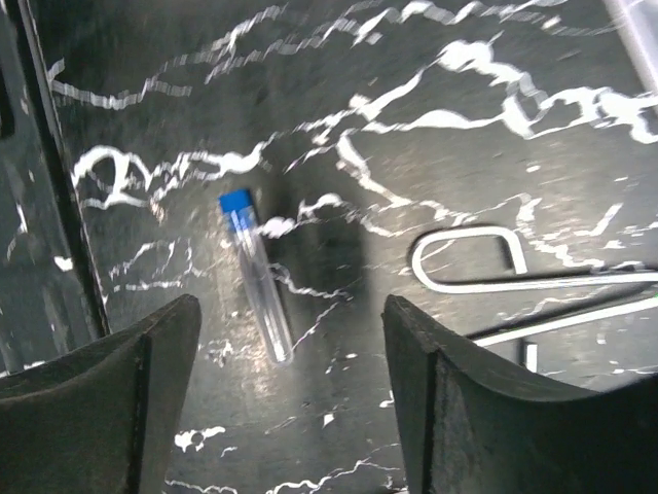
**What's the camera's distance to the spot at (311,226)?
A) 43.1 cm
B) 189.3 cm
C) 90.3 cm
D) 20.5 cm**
D)

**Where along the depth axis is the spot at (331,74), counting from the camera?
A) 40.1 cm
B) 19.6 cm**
B)

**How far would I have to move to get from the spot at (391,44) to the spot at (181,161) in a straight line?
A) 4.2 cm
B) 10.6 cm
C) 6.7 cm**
B)

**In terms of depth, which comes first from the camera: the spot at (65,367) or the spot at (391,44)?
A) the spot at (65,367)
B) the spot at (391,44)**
A)

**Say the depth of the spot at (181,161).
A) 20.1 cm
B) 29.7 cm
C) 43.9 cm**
A)

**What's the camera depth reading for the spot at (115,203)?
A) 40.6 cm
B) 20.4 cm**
B)

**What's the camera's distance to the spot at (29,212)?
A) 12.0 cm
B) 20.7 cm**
B)

